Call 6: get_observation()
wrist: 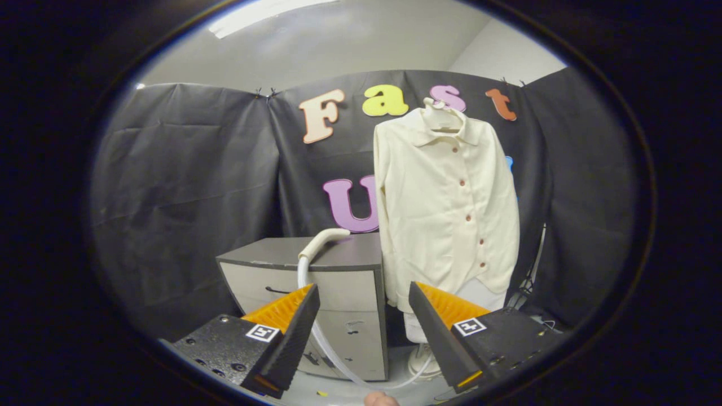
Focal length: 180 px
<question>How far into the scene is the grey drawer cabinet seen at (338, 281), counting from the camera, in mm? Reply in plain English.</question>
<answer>Looks like 412mm.</answer>
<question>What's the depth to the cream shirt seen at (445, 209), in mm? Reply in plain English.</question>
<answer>Estimated at 439mm.</answer>
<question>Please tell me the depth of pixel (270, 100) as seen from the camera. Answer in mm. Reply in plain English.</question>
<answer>881mm from the camera.</answer>
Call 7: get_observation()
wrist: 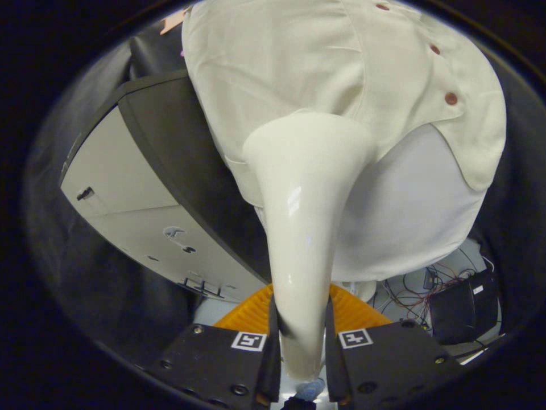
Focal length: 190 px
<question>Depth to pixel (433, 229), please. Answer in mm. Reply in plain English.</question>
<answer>It's roughly 185mm from the lens.</answer>
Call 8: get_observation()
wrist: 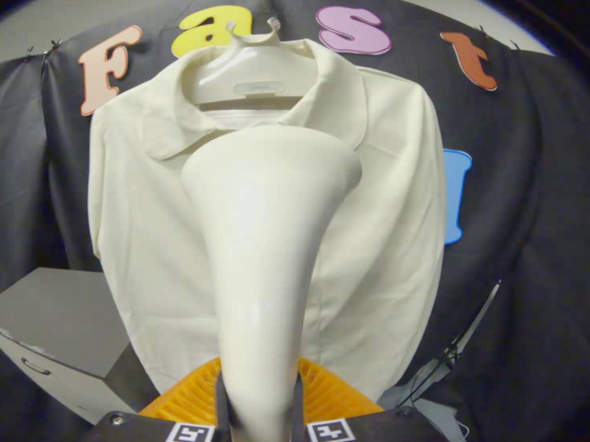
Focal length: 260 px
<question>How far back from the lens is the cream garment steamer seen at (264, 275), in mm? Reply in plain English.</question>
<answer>Somewhere near 93mm.</answer>
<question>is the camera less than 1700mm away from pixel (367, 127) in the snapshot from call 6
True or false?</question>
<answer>True</answer>
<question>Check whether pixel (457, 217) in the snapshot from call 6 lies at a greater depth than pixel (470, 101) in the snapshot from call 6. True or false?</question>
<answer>False</answer>
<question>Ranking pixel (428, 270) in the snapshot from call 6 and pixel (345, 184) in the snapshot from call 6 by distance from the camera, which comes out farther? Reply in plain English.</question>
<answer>Pixel (345, 184) in the snapshot from call 6 is the farther one.</answer>
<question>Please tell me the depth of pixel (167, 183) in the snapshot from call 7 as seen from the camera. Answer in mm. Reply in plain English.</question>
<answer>About 181mm.</answer>
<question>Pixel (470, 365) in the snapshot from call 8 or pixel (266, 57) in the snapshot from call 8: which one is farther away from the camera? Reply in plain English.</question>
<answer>Looks like pixel (470, 365) in the snapshot from call 8.</answer>
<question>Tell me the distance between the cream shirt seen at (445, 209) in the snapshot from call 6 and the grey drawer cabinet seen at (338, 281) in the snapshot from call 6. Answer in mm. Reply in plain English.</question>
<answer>That's roughly 337mm.</answer>
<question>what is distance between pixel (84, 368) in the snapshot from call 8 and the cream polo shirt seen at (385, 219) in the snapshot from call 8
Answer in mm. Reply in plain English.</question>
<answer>Roughly 477mm.</answer>
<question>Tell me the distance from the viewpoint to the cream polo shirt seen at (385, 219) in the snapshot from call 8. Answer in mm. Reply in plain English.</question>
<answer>236mm from the camera.</answer>
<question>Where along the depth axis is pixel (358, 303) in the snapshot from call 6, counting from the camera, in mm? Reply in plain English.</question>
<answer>Approximately 413mm.</answer>
